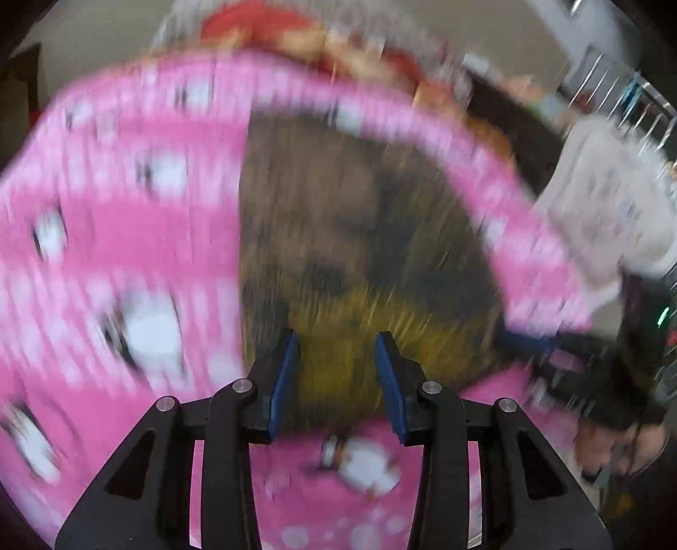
[request] distance camera point x=132, y=286
(in m) Format: JSON
[reply] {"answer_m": 0.125}
[request] Any idea how far point x=492, y=430 is from point x=463, y=163? (in m) Format: JSON
[reply] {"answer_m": 0.440}
[request] Could you check which is nearer to the camera, point x=501, y=89 or point x=456, y=367? Format: JSON
[reply] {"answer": "point x=456, y=367"}
[request] What's the distance to point x=492, y=430 from the camera position? (in m) Format: JSON
[reply] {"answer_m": 0.061}
[request] What's the camera depth reading for point x=463, y=163? (in m) Format: JSON
[reply] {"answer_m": 0.384}
[request] How much extra distance from the camera does point x=190, y=101 have compared with point x=416, y=453? (in m) Format: JSON
[reply] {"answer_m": 0.095}
[request] Any idea how far point x=190, y=101 is from point x=501, y=89? (in m) Format: JSON
[reply] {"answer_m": 1.446}
